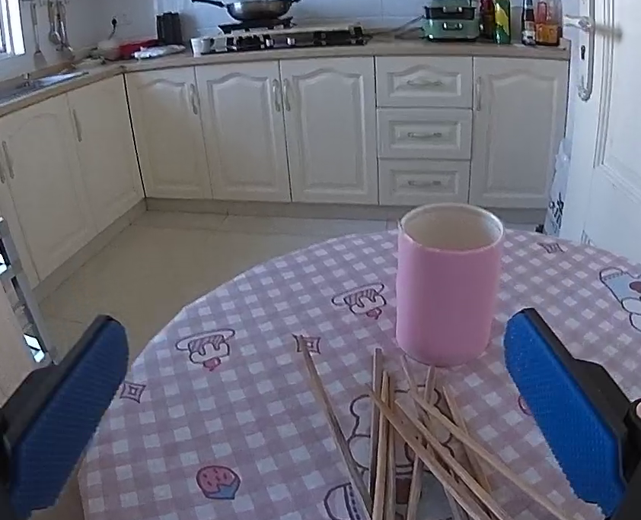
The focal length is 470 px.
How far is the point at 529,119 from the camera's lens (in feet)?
5.753

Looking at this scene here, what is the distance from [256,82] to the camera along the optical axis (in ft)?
6.290

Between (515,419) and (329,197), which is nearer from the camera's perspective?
(515,419)

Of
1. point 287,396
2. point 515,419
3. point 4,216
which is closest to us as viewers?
point 515,419

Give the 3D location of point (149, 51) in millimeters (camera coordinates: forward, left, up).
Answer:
(2158, 899, 1061)

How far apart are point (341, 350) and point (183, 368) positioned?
0.135 m

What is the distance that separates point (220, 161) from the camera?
85.14 inches

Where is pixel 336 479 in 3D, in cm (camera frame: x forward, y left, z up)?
(28.5, -1.0, -14.5)

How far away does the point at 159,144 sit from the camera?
2.176 metres

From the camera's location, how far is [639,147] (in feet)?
2.137

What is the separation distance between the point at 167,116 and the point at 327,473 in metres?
2.105

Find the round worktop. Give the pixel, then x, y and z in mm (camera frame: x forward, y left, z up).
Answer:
(237,445), at (313, 58, -133)

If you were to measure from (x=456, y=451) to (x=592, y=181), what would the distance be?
2.504 ft

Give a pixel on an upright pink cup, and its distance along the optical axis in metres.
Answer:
[447, 294], 0.332 metres

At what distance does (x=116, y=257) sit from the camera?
1959mm

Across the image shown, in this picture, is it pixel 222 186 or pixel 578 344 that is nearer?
pixel 578 344

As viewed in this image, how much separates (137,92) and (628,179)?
6.820 feet

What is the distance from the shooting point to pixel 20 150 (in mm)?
1450

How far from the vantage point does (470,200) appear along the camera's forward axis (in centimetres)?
200.3
